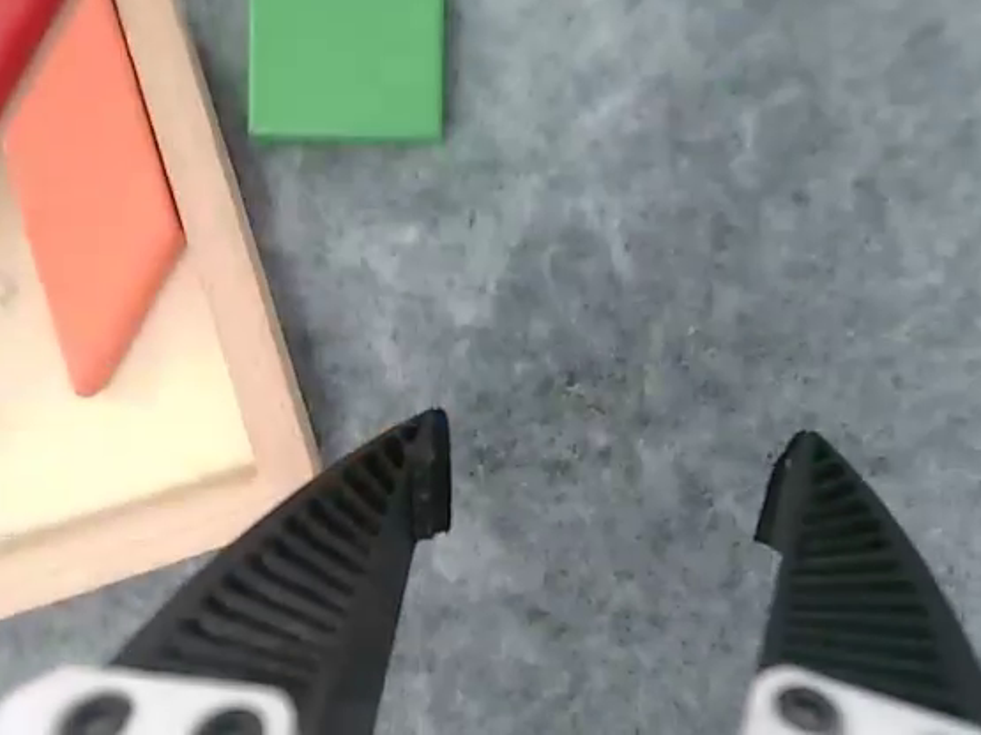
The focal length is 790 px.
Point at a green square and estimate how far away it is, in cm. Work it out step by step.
Position in the image: (347, 39)
Edge pixels: (248, 37), (446, 37)
Span in the image = 446 − 248 = 198 px
Actual span ≈ 3.6 cm
Depth = focal length × actual span / span in the image = 790 × 3.6 / 198 = 14.4 cm
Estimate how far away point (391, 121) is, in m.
0.148
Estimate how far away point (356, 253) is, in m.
0.155
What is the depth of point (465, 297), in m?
0.156
